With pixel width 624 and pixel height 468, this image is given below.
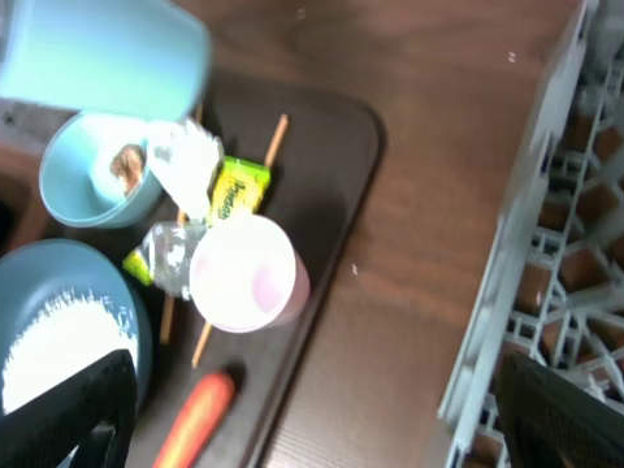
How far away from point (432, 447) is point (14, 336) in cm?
39.6

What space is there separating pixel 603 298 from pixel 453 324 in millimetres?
104

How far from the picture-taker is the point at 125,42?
182mm

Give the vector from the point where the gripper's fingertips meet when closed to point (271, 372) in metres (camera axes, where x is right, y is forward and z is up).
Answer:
(-0.036, 0.254, -0.080)

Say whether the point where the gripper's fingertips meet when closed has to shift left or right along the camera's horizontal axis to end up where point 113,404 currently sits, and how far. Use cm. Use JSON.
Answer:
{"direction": "left", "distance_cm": 4.2}

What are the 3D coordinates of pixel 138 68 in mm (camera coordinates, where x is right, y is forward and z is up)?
(-77, 189, 74)

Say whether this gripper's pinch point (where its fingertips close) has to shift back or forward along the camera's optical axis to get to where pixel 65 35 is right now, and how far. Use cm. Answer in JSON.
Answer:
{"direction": "forward", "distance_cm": 7.2}

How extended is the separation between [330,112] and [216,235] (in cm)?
17.6

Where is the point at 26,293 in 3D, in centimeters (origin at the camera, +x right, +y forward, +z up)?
(-27.3, 40.8, -5.7)

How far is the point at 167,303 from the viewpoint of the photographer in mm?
384

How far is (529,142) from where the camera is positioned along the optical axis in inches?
11.78

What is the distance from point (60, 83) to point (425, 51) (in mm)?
328

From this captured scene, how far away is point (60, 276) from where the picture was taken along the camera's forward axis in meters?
0.41

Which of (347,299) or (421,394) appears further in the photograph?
(347,299)

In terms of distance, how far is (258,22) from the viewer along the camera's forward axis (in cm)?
45.9

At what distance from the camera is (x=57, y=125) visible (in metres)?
0.47

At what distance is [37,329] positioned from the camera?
1.349ft

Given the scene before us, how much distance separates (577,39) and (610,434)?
11.00 inches

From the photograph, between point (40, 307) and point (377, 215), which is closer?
point (377, 215)

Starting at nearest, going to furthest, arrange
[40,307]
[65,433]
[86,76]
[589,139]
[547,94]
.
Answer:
[65,433], [86,76], [547,94], [589,139], [40,307]

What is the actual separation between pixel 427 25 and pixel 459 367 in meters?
0.32

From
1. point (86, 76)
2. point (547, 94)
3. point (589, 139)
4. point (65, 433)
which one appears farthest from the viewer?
point (589, 139)

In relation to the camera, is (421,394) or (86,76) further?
(421,394)

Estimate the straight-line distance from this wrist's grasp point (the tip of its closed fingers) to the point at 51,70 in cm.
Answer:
16.7

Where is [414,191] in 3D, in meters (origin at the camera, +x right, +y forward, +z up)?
(0.089, 0.364, 0.037)

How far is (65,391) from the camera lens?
74 millimetres

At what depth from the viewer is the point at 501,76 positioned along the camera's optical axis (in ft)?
1.22
